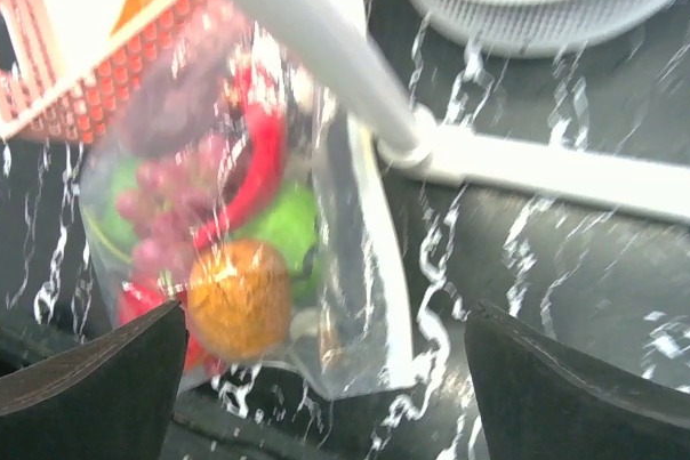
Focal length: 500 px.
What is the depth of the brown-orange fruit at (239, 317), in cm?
25.8
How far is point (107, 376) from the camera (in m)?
0.096
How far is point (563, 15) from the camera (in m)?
0.292
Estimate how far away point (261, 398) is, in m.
0.361
